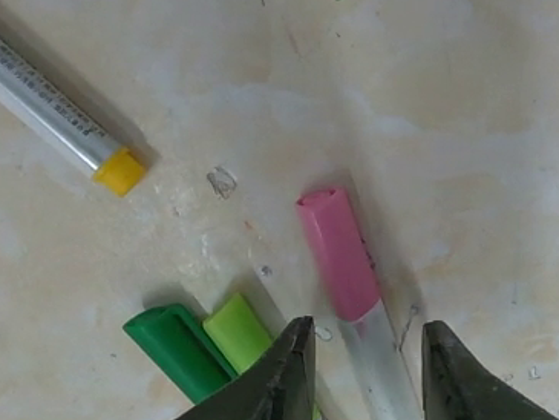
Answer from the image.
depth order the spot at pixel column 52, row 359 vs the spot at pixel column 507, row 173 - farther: spot at pixel column 52, row 359
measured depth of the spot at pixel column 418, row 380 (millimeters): 99
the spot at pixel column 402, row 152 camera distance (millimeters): 136
